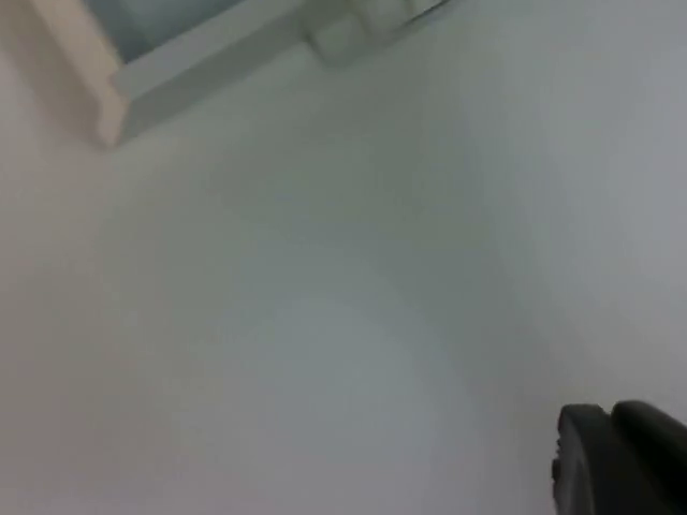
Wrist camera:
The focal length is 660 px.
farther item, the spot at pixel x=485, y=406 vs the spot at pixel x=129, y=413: The spot at pixel x=485, y=406.
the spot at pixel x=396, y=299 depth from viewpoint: 0.344 m.
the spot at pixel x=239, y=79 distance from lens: 0.336 m.
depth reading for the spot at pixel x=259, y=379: 0.314 m.
